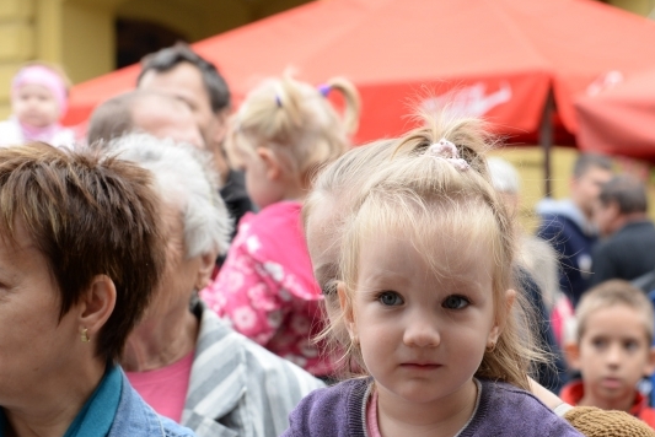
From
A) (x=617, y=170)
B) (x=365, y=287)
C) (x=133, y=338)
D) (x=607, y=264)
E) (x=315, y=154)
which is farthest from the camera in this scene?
(x=617, y=170)

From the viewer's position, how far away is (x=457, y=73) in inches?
300

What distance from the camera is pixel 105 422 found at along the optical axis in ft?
8.28

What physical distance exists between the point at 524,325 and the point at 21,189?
0.94m

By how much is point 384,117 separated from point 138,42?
9644 mm

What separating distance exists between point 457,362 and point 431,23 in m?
6.33

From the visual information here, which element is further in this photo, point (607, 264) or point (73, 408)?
point (607, 264)

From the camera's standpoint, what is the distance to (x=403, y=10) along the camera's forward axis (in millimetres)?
8418

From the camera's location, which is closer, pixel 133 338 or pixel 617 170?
pixel 133 338

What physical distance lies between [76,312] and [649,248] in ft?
17.7

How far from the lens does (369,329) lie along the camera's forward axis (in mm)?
2095

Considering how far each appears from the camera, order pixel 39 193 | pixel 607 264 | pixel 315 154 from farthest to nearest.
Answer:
1. pixel 607 264
2. pixel 315 154
3. pixel 39 193

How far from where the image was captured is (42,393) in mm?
2524

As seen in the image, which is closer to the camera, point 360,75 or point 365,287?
point 365,287

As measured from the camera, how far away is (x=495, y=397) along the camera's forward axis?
7.20 feet

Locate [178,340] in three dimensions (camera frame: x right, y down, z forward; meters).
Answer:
(-0.35, 0.29, 3.23)

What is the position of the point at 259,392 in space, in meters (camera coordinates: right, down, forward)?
(-0.16, 0.40, 3.15)

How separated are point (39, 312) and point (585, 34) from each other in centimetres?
651

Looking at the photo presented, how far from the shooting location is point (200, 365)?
3.13 m

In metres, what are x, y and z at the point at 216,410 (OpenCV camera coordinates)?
(-0.25, 0.43, 3.07)

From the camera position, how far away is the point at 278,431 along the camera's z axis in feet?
10.4

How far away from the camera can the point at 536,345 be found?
8.15 ft

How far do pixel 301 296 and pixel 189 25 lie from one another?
13.5m
